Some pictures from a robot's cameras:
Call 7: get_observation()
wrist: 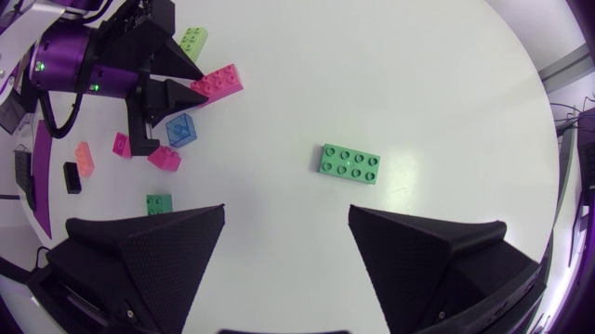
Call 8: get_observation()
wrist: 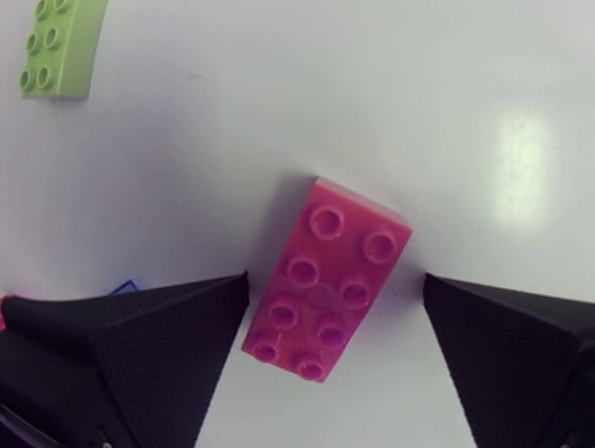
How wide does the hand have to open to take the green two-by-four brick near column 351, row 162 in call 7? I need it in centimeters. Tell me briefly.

I'd estimate 3.1 cm.

